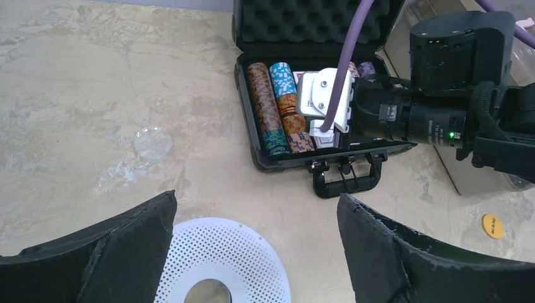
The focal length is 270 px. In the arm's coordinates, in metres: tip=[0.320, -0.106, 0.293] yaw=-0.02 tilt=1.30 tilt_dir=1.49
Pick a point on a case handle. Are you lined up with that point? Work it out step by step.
Case handle: pixel (346, 180)
Going straight down, the gripper lands at: (223, 246)
Gap right in the image: about 0.206 m
Gap up in the image: about 0.123 m
Image right, in the arm's axes = (cos(yaw), sin(yaw)) = (cos(-0.02), sin(-0.02)) = (1.000, -0.020)
Image up, in the arm's axes = (-sin(yaw), cos(yaw)) = (0.020, 1.000)
Move = gap right * image right + gap up * image up = 0.206 * (1.000, -0.020) + 0.123 * (0.020, 1.000) = (0.208, 0.119) m
Target = tip + move = (0.320, -0.106) + (0.208, 0.119) = (0.528, 0.013) m
Length of the move = sqrt(0.208^2 + 0.119^2) = 0.240 m
Lined up (within 0.02 m)? 0.240 >= 0.02, so no
